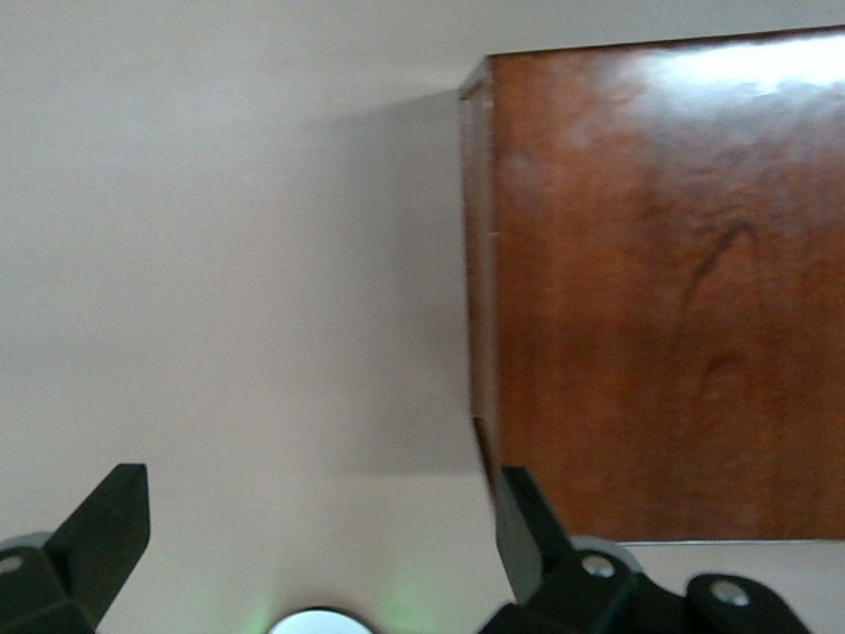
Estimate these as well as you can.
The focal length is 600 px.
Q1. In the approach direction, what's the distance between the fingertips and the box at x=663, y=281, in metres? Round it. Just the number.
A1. 0.22

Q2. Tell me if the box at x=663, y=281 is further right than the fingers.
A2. yep

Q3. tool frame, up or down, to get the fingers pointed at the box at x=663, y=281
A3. up

